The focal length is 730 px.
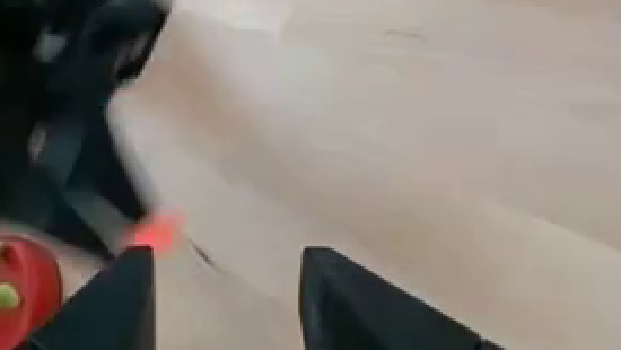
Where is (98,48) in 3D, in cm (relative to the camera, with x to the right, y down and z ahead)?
(-8.7, -5.2, 29.1)

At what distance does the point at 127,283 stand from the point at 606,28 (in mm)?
308

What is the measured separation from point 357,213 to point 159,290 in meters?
0.148

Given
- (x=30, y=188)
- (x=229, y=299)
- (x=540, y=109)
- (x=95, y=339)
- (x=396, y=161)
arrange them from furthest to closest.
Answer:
(x=229, y=299) > (x=396, y=161) > (x=540, y=109) > (x=30, y=188) > (x=95, y=339)

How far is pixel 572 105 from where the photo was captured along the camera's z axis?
0.342m

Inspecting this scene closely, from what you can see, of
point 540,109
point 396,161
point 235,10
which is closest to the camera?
point 540,109

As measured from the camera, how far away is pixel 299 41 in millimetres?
466

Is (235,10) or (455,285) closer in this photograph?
(455,285)

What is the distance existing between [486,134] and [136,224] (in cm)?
17.3

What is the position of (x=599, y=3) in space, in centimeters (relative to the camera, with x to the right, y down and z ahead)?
(12.5, -7.7, 35.3)

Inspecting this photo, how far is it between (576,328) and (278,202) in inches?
6.84

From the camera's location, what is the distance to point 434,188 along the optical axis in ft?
1.205

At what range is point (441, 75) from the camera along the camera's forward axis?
0.390 m

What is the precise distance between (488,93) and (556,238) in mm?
80

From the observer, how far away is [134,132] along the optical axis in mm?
541

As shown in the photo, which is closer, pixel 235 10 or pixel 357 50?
pixel 357 50

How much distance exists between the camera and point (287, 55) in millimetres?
466

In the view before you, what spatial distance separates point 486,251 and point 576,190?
1.74 inches

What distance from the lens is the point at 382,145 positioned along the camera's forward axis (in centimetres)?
39.6

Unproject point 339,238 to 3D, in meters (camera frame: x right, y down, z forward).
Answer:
(0.013, 0.032, 0.389)

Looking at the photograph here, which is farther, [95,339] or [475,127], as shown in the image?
[475,127]

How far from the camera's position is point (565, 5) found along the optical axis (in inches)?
14.29

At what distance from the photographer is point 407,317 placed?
0.084 meters
